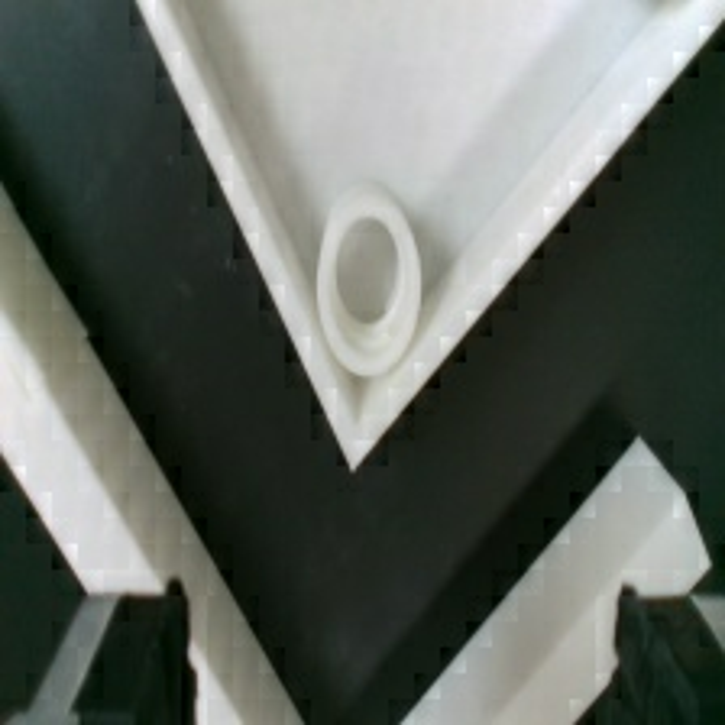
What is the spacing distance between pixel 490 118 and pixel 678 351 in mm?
91

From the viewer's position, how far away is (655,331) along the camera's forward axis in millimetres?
196

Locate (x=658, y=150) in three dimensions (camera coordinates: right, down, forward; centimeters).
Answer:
(10.4, -4.2, 18.4)

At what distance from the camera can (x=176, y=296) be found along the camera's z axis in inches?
7.35

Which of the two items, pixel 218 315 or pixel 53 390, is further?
pixel 218 315

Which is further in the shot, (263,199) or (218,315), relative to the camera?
(218,315)

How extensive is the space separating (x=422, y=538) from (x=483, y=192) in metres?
0.080

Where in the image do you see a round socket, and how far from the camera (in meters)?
(367, 276), 0.186 meters

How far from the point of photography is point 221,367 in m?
0.192

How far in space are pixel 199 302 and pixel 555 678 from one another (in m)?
0.151

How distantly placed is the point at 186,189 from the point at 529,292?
12.6 cm

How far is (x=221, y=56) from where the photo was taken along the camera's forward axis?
170mm

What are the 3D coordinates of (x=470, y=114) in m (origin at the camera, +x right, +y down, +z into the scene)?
(0.036, -0.047, 0.176)

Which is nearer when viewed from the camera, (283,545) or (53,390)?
(53,390)

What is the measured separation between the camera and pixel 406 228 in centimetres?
15.8

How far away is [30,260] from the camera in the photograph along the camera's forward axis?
0.577ft

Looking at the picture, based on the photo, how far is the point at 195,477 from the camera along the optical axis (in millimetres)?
198

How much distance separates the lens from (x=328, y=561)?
20.6 centimetres
